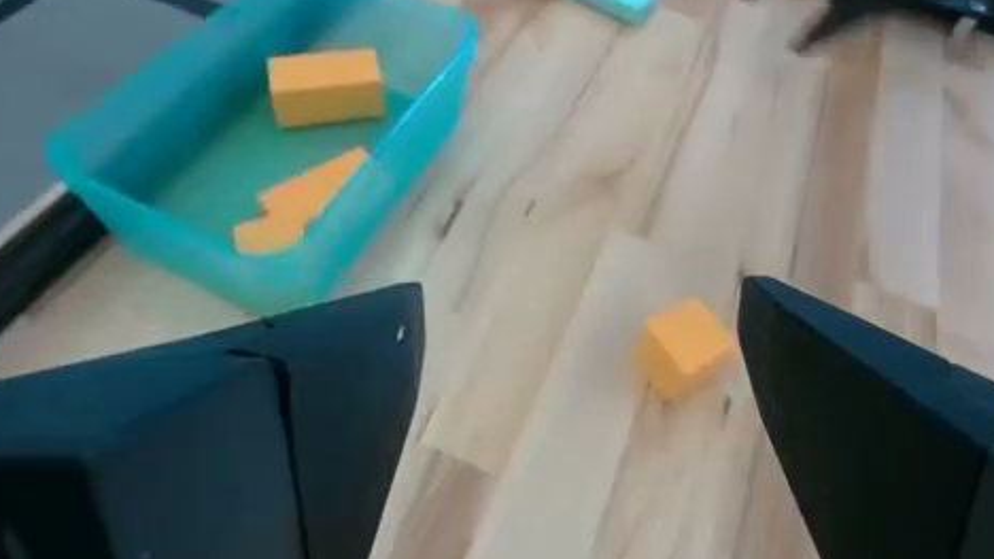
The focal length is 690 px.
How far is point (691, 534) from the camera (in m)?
0.28
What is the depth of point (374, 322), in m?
0.09
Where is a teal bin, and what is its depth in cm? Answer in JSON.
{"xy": [258, 122], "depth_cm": 39.7}
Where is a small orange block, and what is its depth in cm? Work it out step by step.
Pixel: (684, 343)
Edge pixels: (648, 383), (715, 315)
Span in pixels = √((715 − 648)² + (383 − 315)²) = 95 px
Actual span ≈ 4.4 cm
Distance from the camera = focal length × actual span / span in pixels = 690 × 4.4 / 95 = 32.0 cm
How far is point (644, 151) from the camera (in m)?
0.42
